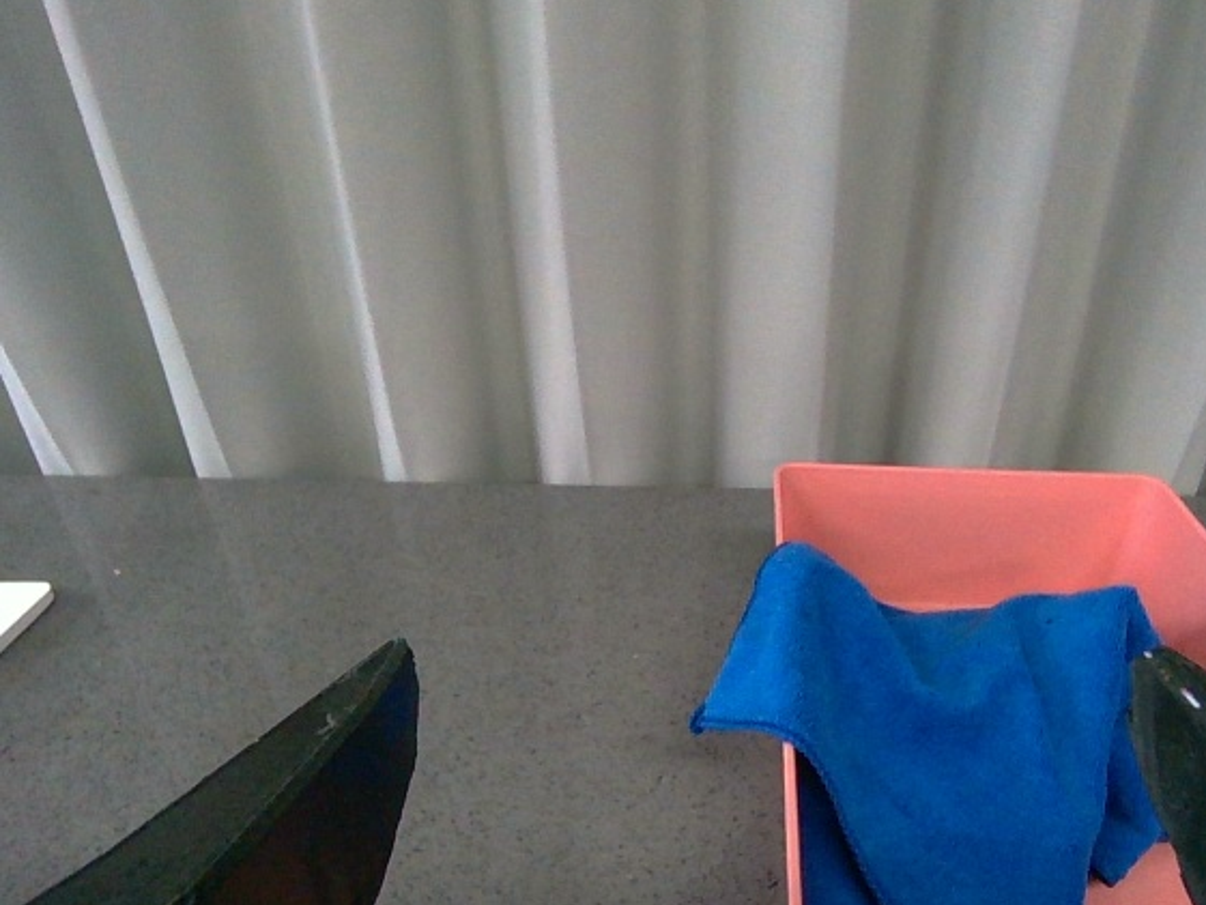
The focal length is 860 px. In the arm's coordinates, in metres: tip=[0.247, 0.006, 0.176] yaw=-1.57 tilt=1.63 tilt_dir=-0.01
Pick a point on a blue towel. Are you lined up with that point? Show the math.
Blue towel: at (946, 757)
Going straight down, the gripper lands: below the picture
Error right in the picture ≈ 0.105 m
Error up in the picture ≈ 0.210 m
Picture right, in the arm's axes = (cos(yaw), sin(yaw)) = (cos(-1.57), sin(-1.57)) = (0.001, -1.000)
Picture up, in the arm's axes = (-sin(yaw), cos(yaw)) = (1.000, 0.001)
Move = error right × picture right + error up × picture up = 0.105 × (0.001, -1.000) + 0.210 × (1.000, 0.001) = (0.210, -0.105) m
Target = tip + move = (0.247, 0.006) + (0.210, -0.105) = (0.457, -0.099) m
Length of the move = √(0.210² + (-0.105)²) = 0.235 m
Lined up (within 0.02 m)? 0.235 ≥ 0.02, so no
